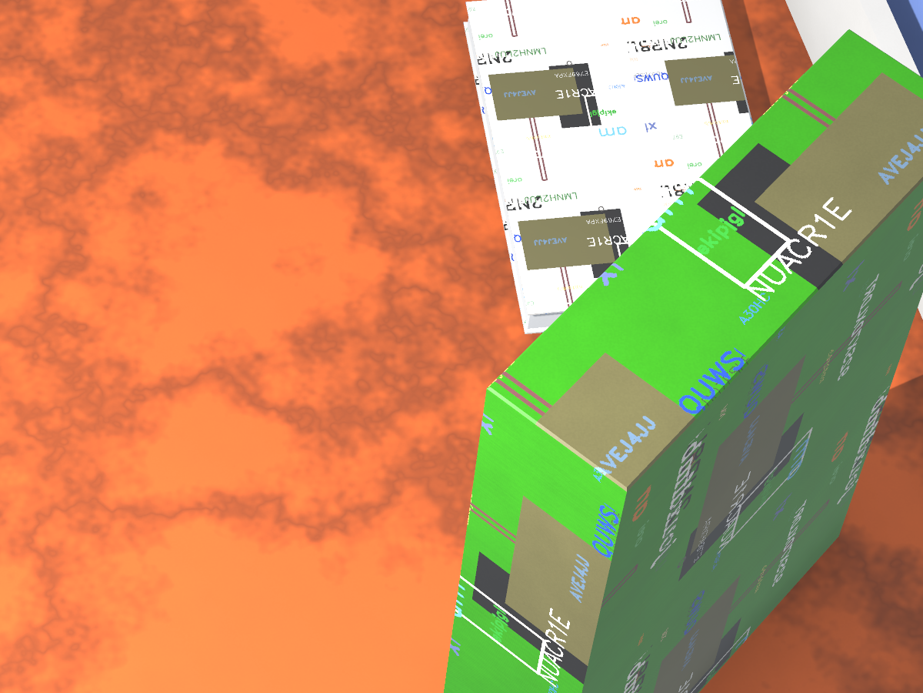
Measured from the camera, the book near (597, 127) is 5 ft away.
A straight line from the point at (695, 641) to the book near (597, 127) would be 1 ft long.
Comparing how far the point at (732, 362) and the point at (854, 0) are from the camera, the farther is the point at (854, 0).
